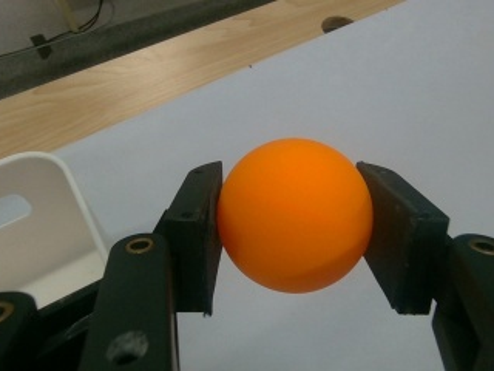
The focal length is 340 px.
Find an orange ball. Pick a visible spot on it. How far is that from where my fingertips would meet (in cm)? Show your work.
Where the fingertips would meet: pixel (284, 191), depth ≈ 11.2 cm
Orange ball: pixel (294, 217), depth ≈ 8.2 cm
Ahead = object depth - fingertip depth = 8.2 - 11.2 = -3.0 cm
Right of the fingertips ≈ 0.0 cm
Down from the fingertips ≈ 0.6 cm
Total distance = √(ahead² + right² + down²) = √((-3.0)² + 0.0² + 0.6²) = 3.1 cm
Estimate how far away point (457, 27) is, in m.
0.39
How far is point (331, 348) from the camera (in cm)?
21.4
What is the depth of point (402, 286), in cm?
7.9
